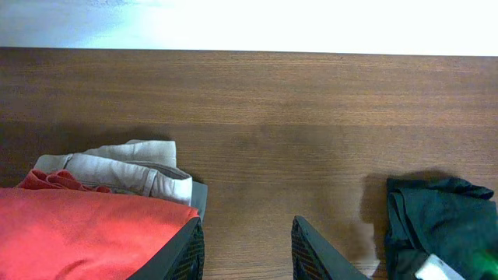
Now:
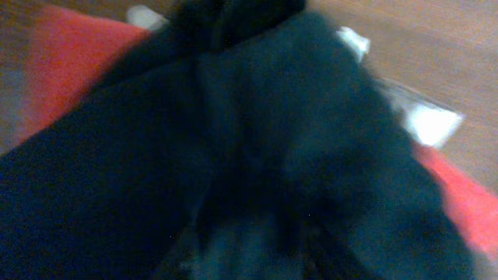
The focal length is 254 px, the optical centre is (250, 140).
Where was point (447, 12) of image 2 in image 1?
[229, 112]
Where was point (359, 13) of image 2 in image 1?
[176, 126]
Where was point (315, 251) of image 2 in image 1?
on the gripper
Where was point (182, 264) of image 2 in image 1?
on the gripper
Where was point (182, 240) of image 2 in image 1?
on the gripper
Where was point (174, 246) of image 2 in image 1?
on the gripper
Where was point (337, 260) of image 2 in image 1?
on the gripper
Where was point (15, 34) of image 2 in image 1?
out of view
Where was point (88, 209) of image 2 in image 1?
out of view
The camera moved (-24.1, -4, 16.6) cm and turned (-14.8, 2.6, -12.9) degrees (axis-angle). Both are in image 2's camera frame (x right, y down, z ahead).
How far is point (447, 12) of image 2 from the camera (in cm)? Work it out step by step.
Same point in image 1: (229, 112)
Lens distortion: small
Corrected for the turn = (229, 112) rotated by (14.8, -2.6, 12.9) degrees = (231, 37)
Shift in x = 231 − 447 = -216 px
Pixels from centre = 231 − 250 = -19 px
Depth = (focal length × move right − pixels from centre × move ahead) / shift = (254 × (-24.1) − (-19) × 16.6) / (-216) = (-6121.4 − (-315.4)) / (-216) = -5806 / (-216) = 26.9 cm
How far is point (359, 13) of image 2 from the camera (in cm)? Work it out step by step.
Same point in image 1: (176, 126)
Lens distortion: small
Corrected for the turn = (176, 126) rotated by (14.8, -2.6, 12.9) degrees = (172, 38)
Shift in x = 172 − 359 = -187 px
Pixels from centre = 172 − 250 = -78 px
Depth = (focal length × move right − pixels from centre × move ahead) / shift = (254 × (-24.1) − (-78) × 16.6) / (-187) = (-6121.4 − (-1294.8)) / (-187) = -4826.6 / (-187) = 25.8 cm
